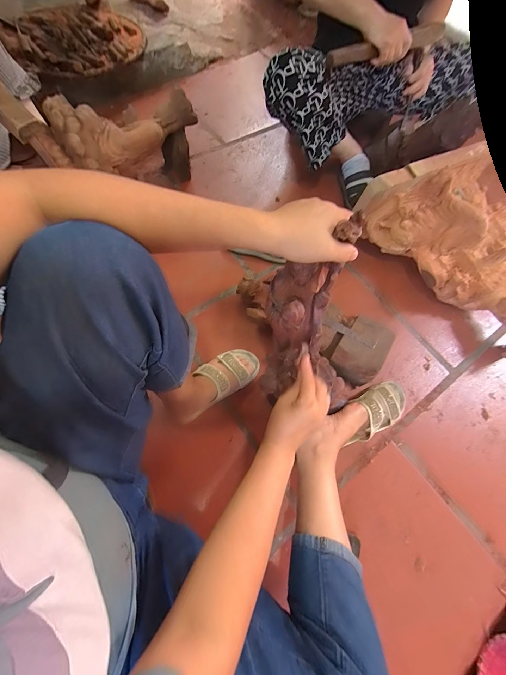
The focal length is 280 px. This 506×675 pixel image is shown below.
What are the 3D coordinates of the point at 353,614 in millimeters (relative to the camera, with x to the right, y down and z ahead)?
(130, 358, 358)

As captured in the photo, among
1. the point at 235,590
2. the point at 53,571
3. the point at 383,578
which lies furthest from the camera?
the point at 383,578

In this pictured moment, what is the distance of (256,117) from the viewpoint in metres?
1.022

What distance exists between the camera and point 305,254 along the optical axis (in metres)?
0.294

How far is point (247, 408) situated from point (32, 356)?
1.507 feet

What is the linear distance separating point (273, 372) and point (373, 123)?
1047 millimetres

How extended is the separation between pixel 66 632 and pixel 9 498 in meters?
0.098

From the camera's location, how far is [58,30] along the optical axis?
0.888 meters

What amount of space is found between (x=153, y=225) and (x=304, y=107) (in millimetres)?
630

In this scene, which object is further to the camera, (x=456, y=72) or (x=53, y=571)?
(x=456, y=72)

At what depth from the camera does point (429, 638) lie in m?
0.493

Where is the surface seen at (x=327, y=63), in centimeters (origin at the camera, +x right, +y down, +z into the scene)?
(16.8, -61.9, 62.5)

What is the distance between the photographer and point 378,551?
0.539m

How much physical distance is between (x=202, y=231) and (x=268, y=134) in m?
0.975

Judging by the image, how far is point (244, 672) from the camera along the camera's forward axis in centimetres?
31.0

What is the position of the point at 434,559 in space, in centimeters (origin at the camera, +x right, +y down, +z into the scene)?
(35.6, 43.4, 54.1)

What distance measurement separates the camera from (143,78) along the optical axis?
100.6cm

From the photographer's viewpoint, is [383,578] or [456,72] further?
[456,72]

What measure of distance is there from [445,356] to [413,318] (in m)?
0.126

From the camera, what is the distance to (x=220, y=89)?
106.4 cm

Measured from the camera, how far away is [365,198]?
2.195ft

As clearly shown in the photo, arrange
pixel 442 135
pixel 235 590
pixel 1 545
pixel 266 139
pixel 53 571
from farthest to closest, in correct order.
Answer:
pixel 266 139 → pixel 442 135 → pixel 235 590 → pixel 53 571 → pixel 1 545

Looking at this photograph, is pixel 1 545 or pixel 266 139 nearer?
pixel 1 545
